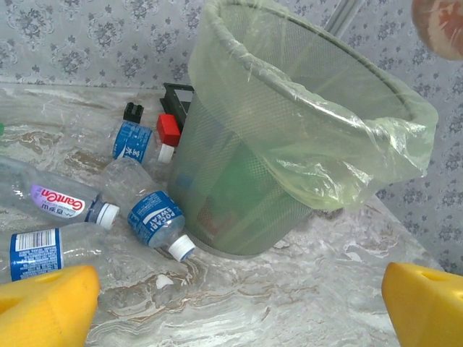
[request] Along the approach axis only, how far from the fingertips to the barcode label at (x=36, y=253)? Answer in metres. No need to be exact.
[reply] I'd say 0.15 m.
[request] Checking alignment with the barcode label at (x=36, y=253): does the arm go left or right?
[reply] From what I can see, left.
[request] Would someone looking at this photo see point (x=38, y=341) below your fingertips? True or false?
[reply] True.
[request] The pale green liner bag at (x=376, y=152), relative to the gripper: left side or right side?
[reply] It's right for the pale green liner bag at (x=376, y=152).
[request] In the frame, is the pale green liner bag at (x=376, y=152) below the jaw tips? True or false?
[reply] False.
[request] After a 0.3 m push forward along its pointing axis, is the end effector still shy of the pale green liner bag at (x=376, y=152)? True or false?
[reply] false
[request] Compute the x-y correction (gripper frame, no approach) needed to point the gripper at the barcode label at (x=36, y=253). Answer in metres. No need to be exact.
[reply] To center the barcode label at (x=36, y=253) on the tool axis, the gripper moves 0.20 m left and 0.12 m down.
